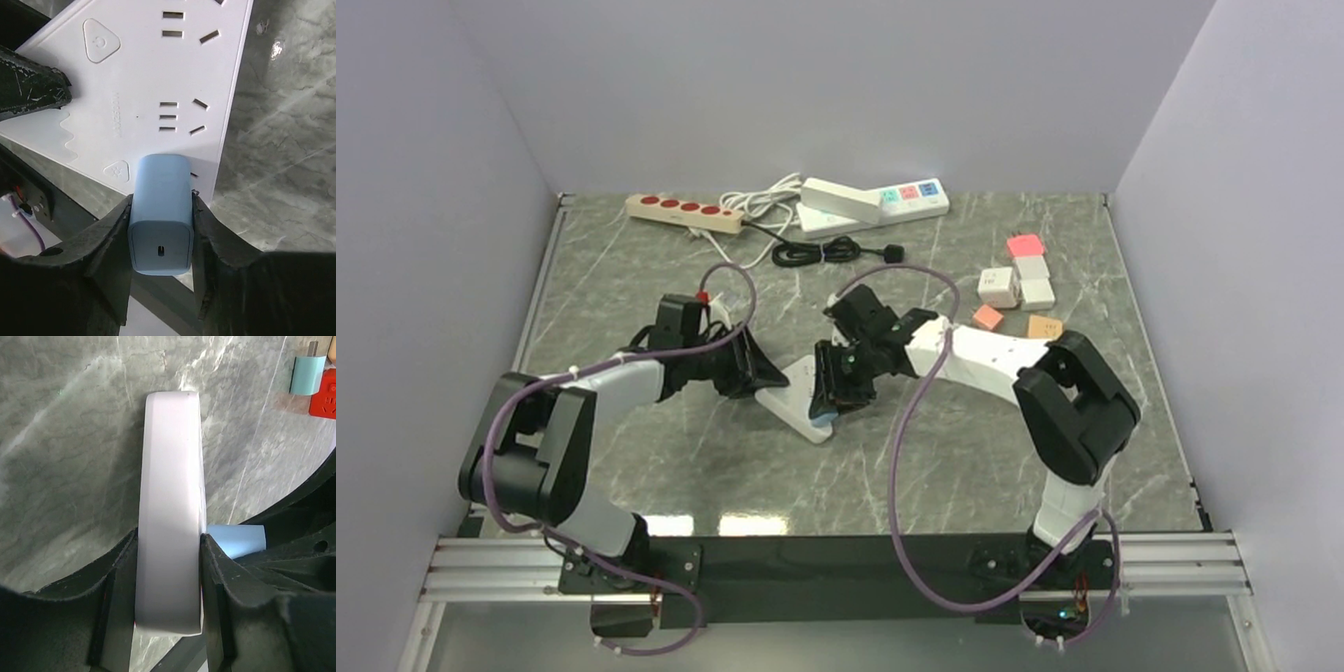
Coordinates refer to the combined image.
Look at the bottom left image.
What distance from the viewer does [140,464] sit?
0.616ft

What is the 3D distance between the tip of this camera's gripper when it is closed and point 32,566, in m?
0.078

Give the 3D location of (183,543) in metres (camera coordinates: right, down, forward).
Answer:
(0.008, 0.019, 0.128)

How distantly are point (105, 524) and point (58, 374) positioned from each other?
0.301ft

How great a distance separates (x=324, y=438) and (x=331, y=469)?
1.581ft

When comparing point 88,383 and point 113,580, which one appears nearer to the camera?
point 113,580

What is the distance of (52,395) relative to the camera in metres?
0.130

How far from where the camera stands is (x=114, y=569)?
92mm

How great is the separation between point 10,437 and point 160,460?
6.8cm

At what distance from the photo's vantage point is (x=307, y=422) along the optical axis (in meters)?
0.442

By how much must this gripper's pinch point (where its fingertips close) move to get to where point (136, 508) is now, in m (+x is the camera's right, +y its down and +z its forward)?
(-0.025, -0.016, 0.050)

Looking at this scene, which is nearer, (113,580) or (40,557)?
(113,580)

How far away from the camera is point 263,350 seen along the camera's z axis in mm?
259

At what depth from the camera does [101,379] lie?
146 millimetres

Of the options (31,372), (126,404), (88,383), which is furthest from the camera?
(126,404)

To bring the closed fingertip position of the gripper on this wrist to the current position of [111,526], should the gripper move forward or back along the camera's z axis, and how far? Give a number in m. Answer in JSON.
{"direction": "forward", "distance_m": 0.038}

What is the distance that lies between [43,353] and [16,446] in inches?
1.67

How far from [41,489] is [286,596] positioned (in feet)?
0.443

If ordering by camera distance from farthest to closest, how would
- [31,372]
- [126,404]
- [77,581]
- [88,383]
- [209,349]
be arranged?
1. [209,349]
2. [126,404]
3. [88,383]
4. [31,372]
5. [77,581]

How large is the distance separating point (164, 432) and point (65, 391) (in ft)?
0.170

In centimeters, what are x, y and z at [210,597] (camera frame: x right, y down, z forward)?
(1.4, 3.1, 9.1)

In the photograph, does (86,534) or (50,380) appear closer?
(50,380)

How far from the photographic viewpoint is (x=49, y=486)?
14.4 cm

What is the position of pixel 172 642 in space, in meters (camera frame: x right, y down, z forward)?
(0.005, 0.165, 0.325)

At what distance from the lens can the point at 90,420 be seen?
0.488ft

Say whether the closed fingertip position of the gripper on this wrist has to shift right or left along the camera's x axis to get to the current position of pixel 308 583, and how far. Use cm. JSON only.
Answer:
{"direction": "right", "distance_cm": 9.3}

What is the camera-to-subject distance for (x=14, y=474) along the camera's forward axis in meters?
0.130
